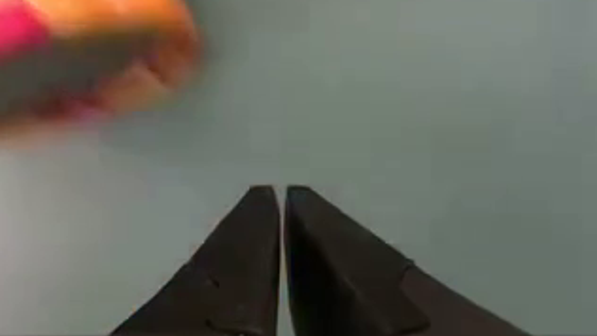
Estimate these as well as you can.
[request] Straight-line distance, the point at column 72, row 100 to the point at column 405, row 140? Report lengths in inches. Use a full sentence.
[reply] The point at column 405, row 140 lies at a distance from the point at column 72, row 100 of about 2.4 in.
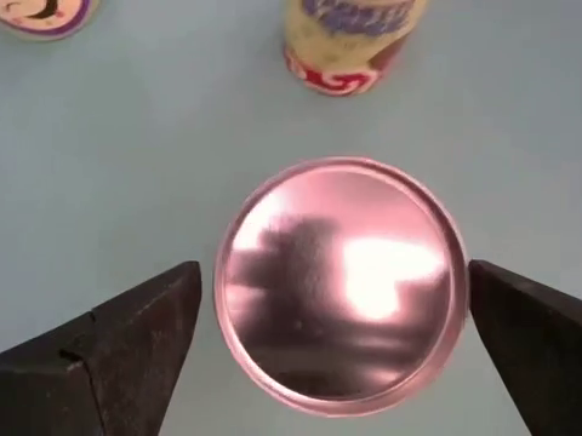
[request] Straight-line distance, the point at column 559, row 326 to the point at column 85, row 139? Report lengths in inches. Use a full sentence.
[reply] The point at column 85, row 139 lies at a distance from the point at column 559, row 326 of about 8.6 in.
